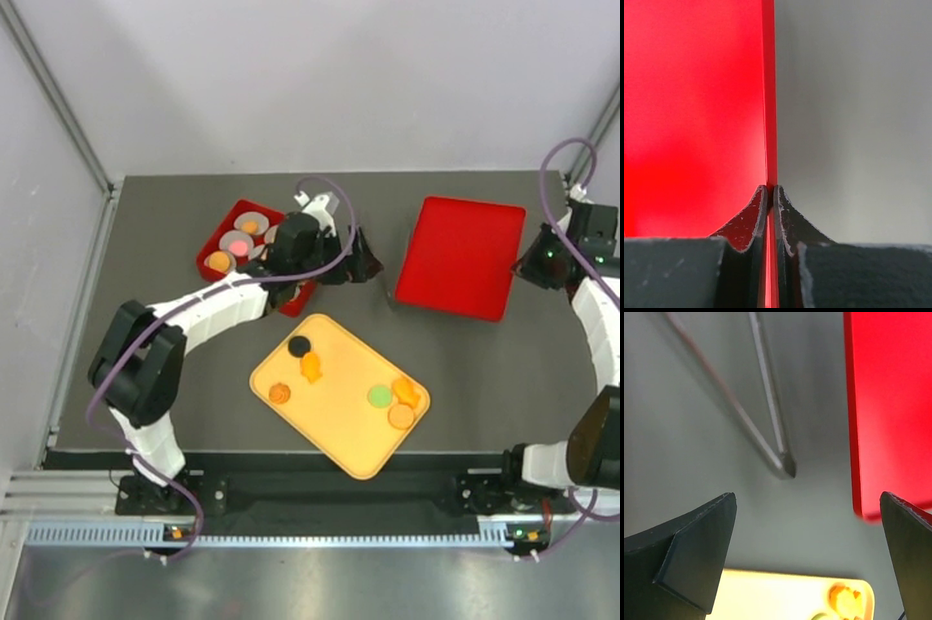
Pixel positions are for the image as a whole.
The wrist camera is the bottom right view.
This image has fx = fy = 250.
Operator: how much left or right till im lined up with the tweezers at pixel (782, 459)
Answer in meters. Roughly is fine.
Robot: 0.03 meters to the left
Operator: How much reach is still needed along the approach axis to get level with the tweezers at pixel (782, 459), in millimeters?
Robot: 122 millimeters
